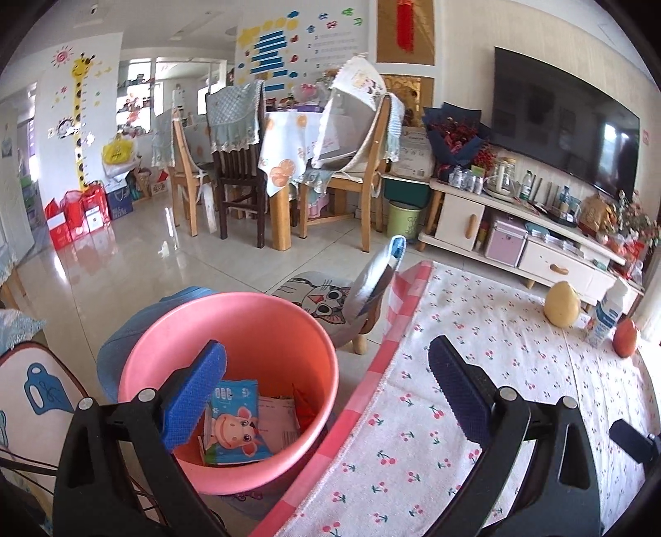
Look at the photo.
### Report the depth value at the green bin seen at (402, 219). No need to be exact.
151 cm

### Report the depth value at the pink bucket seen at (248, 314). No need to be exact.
29 cm

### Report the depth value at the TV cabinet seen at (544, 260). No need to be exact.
105 cm

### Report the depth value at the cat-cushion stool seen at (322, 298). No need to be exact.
67 cm

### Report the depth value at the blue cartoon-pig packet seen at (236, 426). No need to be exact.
23 cm

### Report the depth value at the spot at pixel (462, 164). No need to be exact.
123 cm

